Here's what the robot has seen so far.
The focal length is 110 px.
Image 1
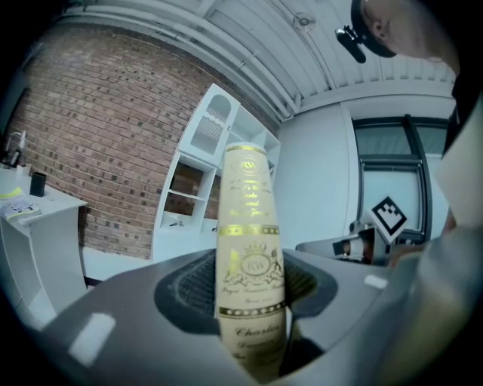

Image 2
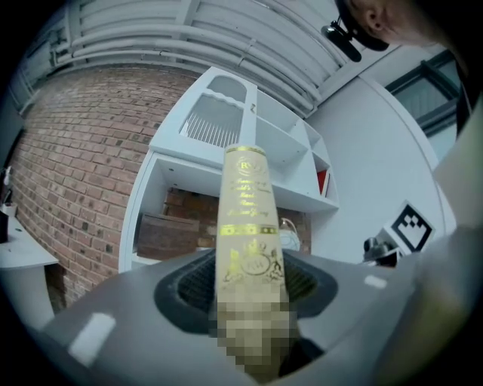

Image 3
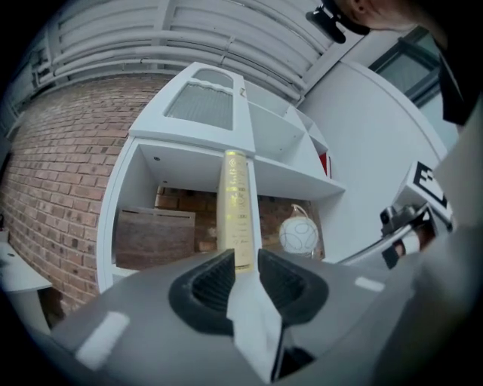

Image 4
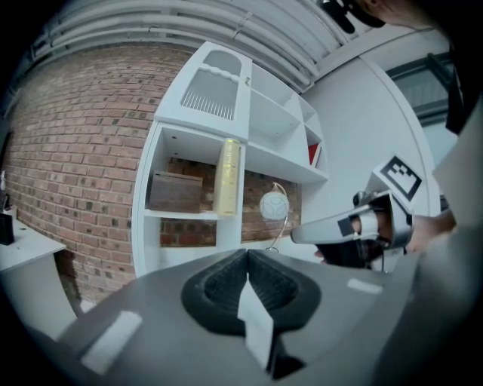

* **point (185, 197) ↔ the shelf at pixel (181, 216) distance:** 0.05 metres
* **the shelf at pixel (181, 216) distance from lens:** 0.27 metres
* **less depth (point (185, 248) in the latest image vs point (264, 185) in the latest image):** Point (185, 248) in the latest image
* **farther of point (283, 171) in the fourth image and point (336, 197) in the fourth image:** Point (336, 197) in the fourth image
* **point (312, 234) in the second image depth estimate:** 0.78 metres
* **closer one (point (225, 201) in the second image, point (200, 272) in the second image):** Point (200, 272) in the second image
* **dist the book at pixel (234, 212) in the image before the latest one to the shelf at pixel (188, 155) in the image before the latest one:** 0.17 metres
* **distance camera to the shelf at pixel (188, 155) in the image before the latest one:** 0.24 metres
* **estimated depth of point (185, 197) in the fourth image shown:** 0.27 metres
